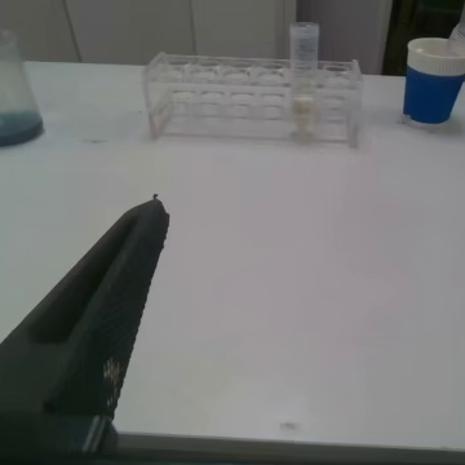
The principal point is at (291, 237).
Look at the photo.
Estimate where the emptied graduated tube is relative to the camera in 3D, returning x, y, z in inches with axes x right, y down, z forward. Answer: 0.5, -8.2, 16.7
Determine the 3D coordinates of the blue-and-white paper cup in the camera frame, defined as x right, y down, z forward, and express them in inches. Answer: 6.5, -7.5, 18.6
